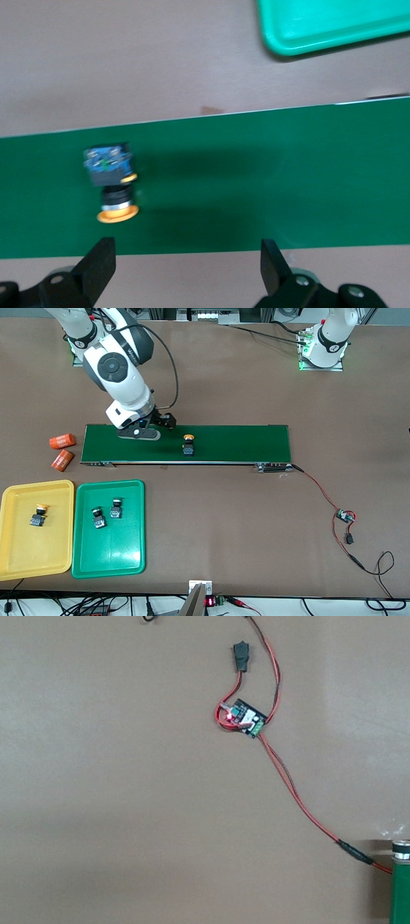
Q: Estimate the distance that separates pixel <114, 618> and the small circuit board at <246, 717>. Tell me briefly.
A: A string stretched from pixel <114, 618> to the small circuit board at <246, 717> would measure 22.6 centimeters.
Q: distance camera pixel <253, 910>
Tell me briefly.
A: The camera is separated from pixel <253, 910> by 58.7 centimeters.
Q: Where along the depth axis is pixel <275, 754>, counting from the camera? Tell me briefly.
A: Pixel <275, 754> lies at roughly 58.0 centimeters from the camera.
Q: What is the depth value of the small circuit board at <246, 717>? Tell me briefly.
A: Looking through the camera, the small circuit board at <246, 717> is about 57.2 centimeters away.
